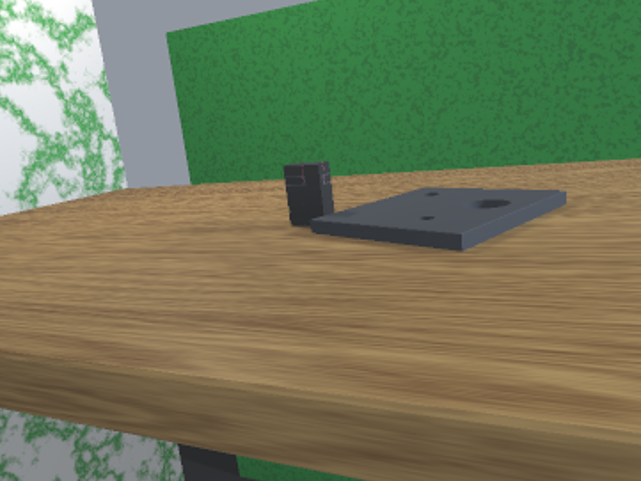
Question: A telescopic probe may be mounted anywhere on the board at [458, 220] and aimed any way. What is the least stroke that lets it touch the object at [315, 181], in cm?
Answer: 0.4

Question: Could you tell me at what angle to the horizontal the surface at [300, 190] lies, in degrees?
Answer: 90

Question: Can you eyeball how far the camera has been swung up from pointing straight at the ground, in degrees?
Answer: 77

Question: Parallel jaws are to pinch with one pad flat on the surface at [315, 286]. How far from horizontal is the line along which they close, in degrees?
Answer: 90

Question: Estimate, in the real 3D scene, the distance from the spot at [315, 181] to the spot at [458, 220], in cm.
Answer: 12.4

